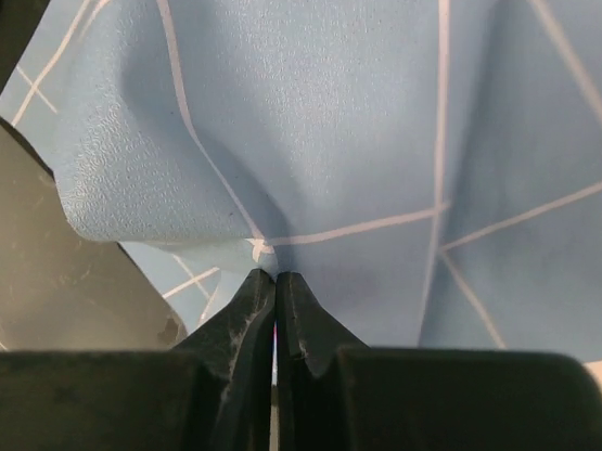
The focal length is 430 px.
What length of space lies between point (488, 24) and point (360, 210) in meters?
0.085

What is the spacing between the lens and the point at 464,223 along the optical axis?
0.663 ft

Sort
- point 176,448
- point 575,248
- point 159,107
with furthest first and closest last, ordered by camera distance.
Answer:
point 575,248, point 159,107, point 176,448

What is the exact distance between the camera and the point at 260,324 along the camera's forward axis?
95 millimetres

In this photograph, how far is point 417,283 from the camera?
0.210 metres

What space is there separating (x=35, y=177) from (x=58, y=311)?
0.166m

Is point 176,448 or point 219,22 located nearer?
point 176,448

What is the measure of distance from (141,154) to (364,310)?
0.123 m

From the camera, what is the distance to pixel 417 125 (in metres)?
0.175

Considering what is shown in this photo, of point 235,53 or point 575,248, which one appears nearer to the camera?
point 235,53

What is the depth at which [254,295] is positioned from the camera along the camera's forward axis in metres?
0.115

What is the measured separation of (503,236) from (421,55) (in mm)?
92

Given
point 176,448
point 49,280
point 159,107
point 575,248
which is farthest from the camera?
point 49,280

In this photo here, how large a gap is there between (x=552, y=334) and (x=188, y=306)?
23.1 centimetres

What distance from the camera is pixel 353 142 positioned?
6.92 inches

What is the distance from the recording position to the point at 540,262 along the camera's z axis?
0.659 feet

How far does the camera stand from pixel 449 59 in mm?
165

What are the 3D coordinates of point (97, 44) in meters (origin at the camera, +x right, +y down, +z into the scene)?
(-0.077, -0.068, 0.158)

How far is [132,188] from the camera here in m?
0.158

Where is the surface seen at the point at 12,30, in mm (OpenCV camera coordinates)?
(-182, -123, 262)

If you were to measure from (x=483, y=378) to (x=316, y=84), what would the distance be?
0.497ft

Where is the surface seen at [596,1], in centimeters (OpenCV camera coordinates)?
(9.9, -7.5, 14.8)

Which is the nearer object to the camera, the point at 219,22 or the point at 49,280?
the point at 219,22
